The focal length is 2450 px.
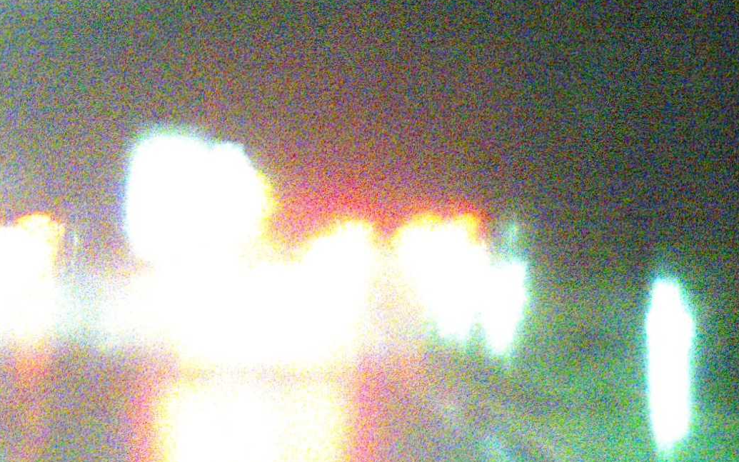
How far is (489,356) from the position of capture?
28934 mm

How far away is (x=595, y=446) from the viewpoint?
16971 mm

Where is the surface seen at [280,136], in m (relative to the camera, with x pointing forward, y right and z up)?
(75.00, -2.73, 2.90)

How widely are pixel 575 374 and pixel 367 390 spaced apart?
3.29 m

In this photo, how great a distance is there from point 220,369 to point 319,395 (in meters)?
1.00

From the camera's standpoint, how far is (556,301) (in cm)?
2992

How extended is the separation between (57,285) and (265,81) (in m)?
26.7

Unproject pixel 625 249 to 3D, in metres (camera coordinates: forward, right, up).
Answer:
(41.29, 4.31, -0.31)

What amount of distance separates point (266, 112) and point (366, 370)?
51441 mm

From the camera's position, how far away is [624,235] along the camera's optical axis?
136 ft

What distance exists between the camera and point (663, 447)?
1646 centimetres

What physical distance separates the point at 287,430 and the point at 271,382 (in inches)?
19.1

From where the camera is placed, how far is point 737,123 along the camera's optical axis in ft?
130

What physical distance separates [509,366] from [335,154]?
157 ft

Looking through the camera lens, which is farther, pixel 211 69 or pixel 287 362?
pixel 211 69

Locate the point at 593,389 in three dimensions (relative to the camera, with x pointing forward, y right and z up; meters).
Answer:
(22.40, 2.06, -1.44)

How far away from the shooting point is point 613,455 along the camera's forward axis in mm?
16300

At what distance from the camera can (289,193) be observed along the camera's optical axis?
75.1 m

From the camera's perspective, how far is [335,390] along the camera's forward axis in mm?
23745
